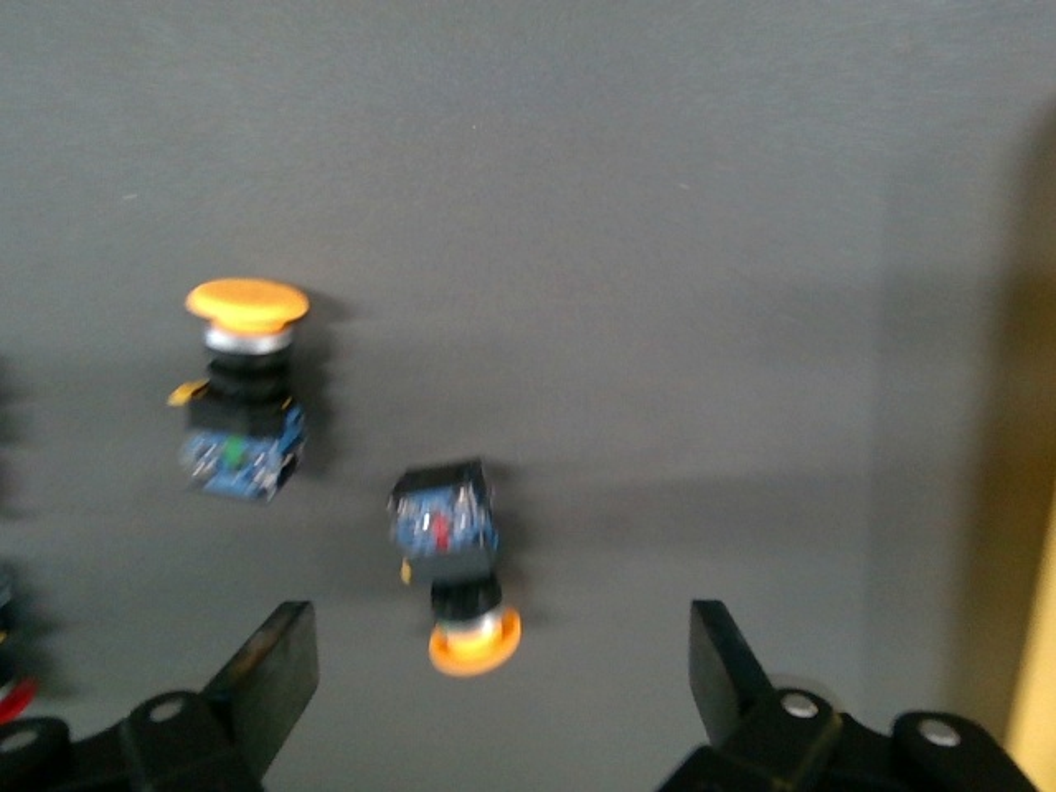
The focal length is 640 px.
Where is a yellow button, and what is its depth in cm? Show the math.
Position in the image: (243, 306)
Opposite edges: (187, 307), (307, 307)
Apparent span = 307 - 187 = 120 px
Actual span ≈ 4.0 cm
Distance from the camera = focal length · actual span / apparent span = 640 · 4.0 / 120 = 21.3 cm
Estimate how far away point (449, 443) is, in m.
0.265
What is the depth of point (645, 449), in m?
0.261
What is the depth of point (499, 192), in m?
0.232
